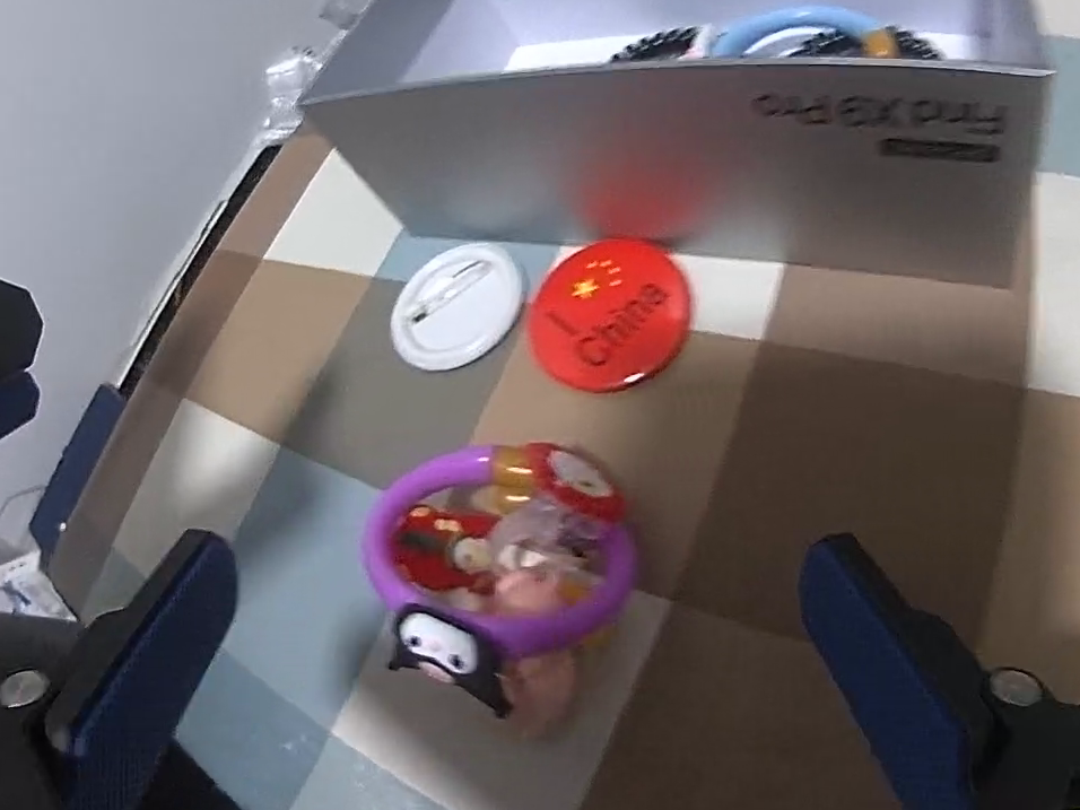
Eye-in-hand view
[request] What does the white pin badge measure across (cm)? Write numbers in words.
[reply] Four centimetres.
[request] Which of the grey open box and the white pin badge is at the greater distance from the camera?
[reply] The white pin badge.
